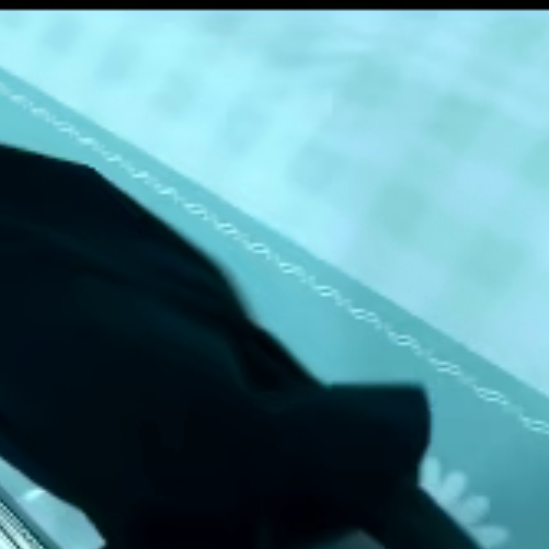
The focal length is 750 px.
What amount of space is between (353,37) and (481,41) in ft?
0.32

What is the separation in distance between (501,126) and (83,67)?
38.7 cm

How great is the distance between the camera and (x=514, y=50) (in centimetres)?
56.5

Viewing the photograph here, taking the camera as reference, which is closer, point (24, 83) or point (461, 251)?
point (461, 251)

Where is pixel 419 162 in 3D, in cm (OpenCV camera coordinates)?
(10.6, -8.2, 57.0)

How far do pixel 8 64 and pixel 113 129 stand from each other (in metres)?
0.16

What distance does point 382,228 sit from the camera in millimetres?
566

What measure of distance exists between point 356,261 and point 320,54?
6.91 inches

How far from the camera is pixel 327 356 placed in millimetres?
554

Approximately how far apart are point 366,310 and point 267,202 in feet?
0.40

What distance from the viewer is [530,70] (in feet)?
1.82

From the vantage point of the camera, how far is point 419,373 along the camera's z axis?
524mm

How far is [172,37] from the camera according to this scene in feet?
2.23

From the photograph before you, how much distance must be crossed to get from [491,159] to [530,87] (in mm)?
57

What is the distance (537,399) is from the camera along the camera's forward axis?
490 millimetres

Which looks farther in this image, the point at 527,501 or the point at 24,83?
the point at 24,83

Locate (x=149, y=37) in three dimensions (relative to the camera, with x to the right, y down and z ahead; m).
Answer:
(-0.113, -0.213, 0.692)

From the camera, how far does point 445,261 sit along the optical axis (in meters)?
0.54

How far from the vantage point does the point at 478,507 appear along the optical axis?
482mm

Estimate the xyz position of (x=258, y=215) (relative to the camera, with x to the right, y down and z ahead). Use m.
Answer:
(-0.013, -0.047, 0.603)

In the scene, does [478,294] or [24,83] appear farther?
[24,83]
